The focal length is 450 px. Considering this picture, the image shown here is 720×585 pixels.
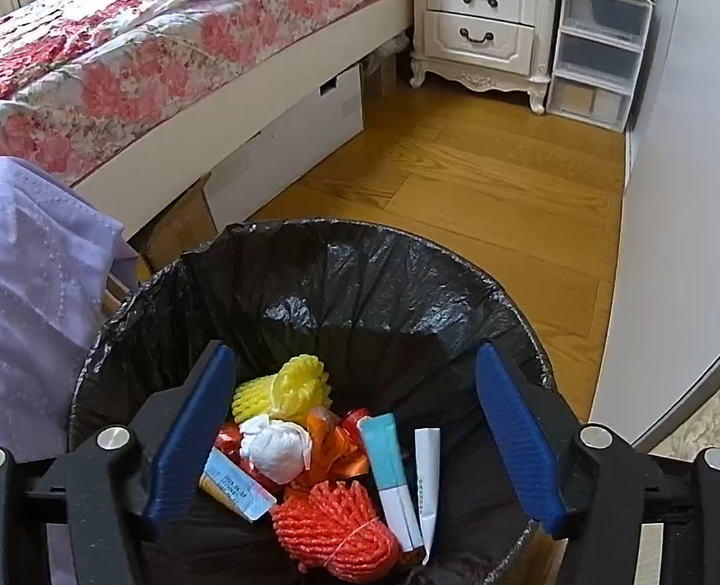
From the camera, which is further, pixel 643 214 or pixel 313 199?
pixel 313 199

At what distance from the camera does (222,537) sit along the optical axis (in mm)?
235

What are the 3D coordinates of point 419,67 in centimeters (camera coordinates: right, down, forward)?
(23.5, -86.2, 157.2)

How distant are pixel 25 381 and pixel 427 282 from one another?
24.8 cm

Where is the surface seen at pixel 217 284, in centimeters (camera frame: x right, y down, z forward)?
(-10.1, -0.5, 30.8)

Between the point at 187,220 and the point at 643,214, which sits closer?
the point at 643,214

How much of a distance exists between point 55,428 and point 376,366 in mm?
210

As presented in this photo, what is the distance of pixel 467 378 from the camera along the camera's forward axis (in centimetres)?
26.5

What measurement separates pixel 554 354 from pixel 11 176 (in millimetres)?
926

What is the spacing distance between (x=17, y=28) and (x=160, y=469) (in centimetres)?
132.2

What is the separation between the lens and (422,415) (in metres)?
0.291

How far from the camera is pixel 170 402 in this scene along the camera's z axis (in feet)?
0.282

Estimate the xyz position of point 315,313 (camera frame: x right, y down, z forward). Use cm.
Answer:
(-3.1, 1.5, 31.7)

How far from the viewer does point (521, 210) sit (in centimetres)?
114.9

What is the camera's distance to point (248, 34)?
2.749 feet

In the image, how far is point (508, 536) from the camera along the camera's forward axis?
18.2 cm

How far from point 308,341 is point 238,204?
88.2 centimetres

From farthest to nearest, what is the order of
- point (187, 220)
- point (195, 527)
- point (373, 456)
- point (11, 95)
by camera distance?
point (187, 220) > point (11, 95) > point (373, 456) > point (195, 527)

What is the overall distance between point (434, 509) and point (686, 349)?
342 millimetres

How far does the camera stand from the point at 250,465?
293 mm

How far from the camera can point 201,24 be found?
71.7cm

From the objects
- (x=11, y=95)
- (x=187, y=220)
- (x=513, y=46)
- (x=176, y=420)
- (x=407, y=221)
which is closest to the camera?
(x=176, y=420)

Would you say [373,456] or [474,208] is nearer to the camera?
[373,456]
